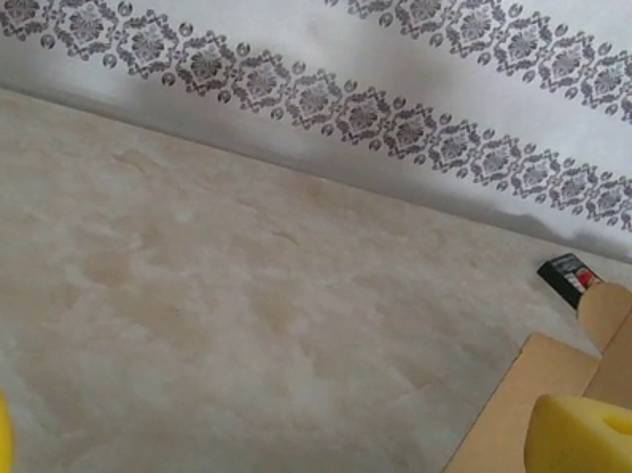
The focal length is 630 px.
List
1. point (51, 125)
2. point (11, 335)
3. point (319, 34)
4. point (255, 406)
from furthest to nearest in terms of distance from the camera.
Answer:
point (319, 34)
point (51, 125)
point (255, 406)
point (11, 335)

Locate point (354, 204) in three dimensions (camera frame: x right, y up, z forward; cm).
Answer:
(4.0, 3.5, 67.3)

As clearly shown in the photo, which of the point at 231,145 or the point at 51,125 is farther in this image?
the point at 231,145

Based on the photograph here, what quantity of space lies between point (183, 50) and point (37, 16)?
0.454 ft

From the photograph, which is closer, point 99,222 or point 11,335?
point 11,335

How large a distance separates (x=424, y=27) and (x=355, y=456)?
41.0 centimetres

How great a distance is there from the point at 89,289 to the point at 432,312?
12.30 inches

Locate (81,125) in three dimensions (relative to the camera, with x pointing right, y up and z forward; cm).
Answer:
(-21.9, 10.4, 56.6)

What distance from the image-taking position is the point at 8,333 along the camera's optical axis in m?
0.378

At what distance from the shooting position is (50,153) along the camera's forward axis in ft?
1.692

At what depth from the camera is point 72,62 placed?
0.582 meters

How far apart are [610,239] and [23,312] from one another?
752 millimetres

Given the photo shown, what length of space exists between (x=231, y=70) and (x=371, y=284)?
25.2 centimetres

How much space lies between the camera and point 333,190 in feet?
2.224

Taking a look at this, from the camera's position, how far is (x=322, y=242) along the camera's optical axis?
59.7 cm

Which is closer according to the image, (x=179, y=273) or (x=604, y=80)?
(x=179, y=273)

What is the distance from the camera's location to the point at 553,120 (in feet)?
2.376

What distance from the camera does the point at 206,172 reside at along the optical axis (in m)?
0.596

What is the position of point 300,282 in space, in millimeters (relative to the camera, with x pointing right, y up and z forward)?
(-14, -39, 540)

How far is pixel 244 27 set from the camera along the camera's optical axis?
591 millimetres

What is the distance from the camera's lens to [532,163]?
761 mm

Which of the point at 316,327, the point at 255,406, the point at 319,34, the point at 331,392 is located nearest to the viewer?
the point at 255,406

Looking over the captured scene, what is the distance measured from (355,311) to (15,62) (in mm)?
397
